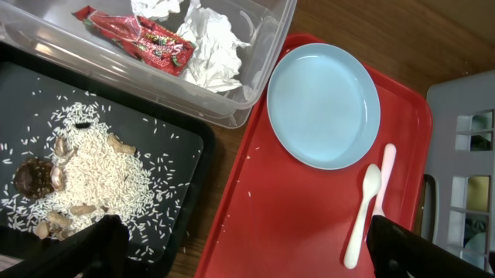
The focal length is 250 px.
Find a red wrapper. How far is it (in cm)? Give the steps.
Pixel: (153, 45)
Edges: (124, 49), (142, 17)
Span in pixels = sqrt((142 - 124)^2 + (49 - 17)^2) = 37 px
Real span: about 4.5 cm
Distance = focal length * real span / span in pixels = 250 * 4.5 / 37 = 30.4 cm
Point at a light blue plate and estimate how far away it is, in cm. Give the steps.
Pixel: (323, 103)
Edges: (299, 47), (347, 165)
Span in pixels = sqrt((347 - 299)^2 + (165 - 47)^2) = 127 px
Real span: about 18.7 cm
Distance = focal length * real span / span in pixels = 250 * 18.7 / 127 = 36.8 cm
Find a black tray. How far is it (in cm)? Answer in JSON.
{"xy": [36, 74], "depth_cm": 28.2}
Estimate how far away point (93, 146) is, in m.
0.288
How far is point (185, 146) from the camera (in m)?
0.318
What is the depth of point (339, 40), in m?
0.408
